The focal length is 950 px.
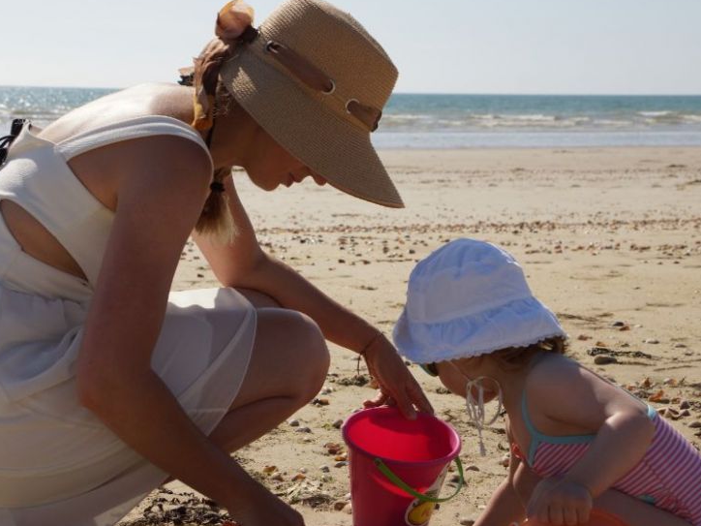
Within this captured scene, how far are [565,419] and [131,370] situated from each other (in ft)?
3.52

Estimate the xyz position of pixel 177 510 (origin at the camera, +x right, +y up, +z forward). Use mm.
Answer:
(-528, -754, 2900)

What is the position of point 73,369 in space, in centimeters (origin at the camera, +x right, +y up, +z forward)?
(-65, -25, 221)

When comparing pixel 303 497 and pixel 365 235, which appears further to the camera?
pixel 365 235

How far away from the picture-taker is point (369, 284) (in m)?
5.98

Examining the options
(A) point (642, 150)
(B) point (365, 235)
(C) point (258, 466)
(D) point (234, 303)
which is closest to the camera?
(D) point (234, 303)

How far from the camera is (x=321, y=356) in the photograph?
2.66 metres

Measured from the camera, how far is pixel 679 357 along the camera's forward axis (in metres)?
4.34

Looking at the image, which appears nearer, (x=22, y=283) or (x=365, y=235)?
(x=22, y=283)

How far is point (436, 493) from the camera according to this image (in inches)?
108

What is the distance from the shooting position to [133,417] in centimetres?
209

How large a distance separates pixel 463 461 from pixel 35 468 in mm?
1566

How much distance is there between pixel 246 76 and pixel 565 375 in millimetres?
1080

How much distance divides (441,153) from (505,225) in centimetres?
1038

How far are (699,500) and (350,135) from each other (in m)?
1.28

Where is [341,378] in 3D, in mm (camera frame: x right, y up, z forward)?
(-40, -498, 4102)

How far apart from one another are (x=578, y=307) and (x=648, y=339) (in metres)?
0.76

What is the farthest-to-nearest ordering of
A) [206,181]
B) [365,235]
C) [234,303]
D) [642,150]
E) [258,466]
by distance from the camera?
[642,150] → [365,235] → [258,466] → [234,303] → [206,181]

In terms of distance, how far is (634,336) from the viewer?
4726 mm

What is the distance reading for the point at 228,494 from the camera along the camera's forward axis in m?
2.15

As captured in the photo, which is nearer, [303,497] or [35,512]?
[35,512]

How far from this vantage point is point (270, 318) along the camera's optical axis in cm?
263

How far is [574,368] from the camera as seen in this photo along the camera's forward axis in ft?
7.84
